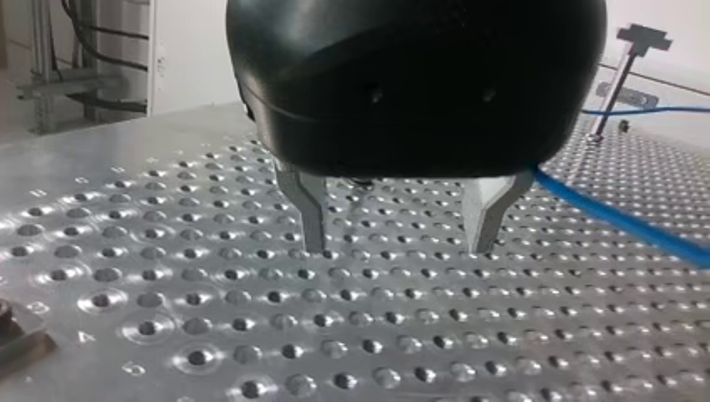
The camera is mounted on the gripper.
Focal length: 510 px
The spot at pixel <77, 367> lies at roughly 0.141 metres from the camera.
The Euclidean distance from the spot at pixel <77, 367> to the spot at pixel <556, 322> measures 0.177 metres.
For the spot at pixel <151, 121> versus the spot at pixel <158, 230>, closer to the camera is the spot at pixel <158, 230>.
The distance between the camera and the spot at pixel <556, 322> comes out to 0.216 metres.
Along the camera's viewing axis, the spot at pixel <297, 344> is 0.168 metres out.
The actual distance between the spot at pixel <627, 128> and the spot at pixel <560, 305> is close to 0.481 metres.
